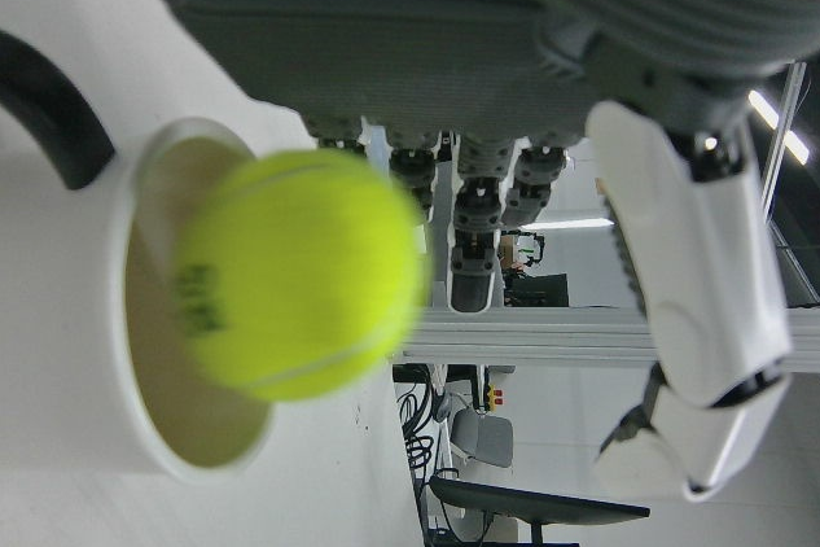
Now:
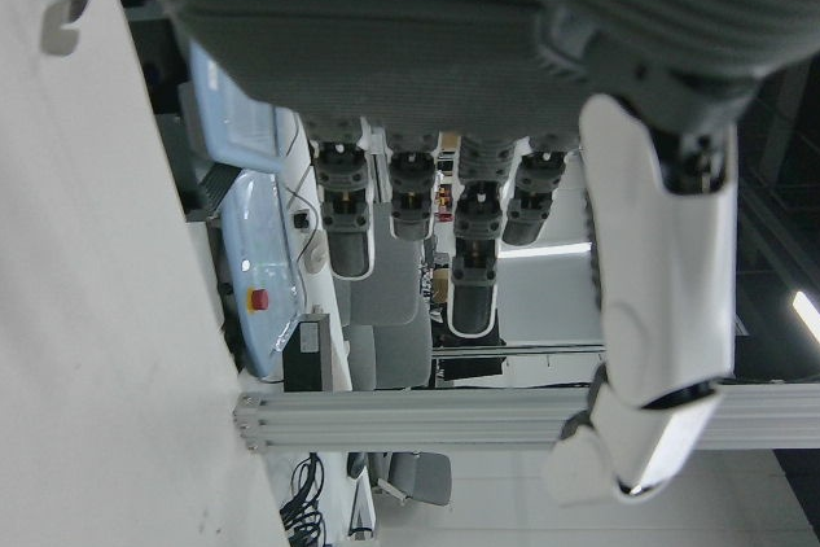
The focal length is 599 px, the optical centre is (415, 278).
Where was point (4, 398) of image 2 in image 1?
hidden
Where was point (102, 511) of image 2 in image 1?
hidden
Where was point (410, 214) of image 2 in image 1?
moved
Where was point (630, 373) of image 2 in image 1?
on the gripper
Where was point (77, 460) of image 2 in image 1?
hidden
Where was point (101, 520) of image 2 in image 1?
hidden
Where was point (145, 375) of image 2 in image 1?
hidden
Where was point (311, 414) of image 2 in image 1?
[450, 325]
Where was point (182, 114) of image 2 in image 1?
hidden
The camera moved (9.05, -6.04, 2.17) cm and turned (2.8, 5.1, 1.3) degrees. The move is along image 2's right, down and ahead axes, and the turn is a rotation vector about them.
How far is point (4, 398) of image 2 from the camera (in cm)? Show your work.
Match in image 1: hidden, so can't triangulate
Depth ≈ 32.9 cm
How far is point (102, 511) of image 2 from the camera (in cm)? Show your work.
Match in image 1: hidden, so can't triangulate
Depth ≈ 41.0 cm
